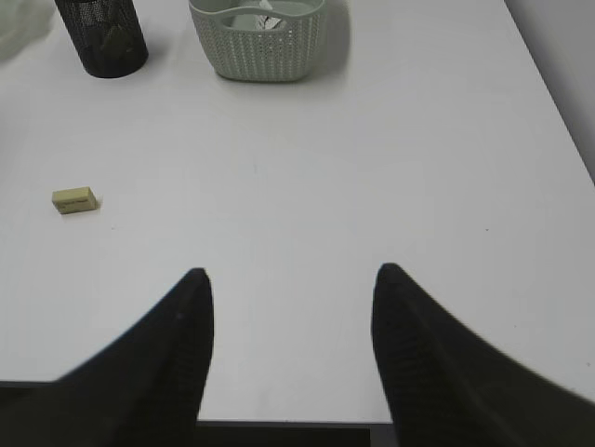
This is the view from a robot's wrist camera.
[request] The basket @ 243,51 is where the pen holder @ 104,28 has to end up. Which way does it move, left or right?
[reply] right
[request] State which way the small yellowish eraser must move sideways for it to be horizontally centred in the photo.
[reply] right
[request] Compared to the pen holder @ 104,28, which way vertically is the small yellowish eraser in the image, down or up?
[reply] down
[request] To be placed on the basket @ 243,51, does the small yellowish eraser have to go down or up in the frame?
[reply] up
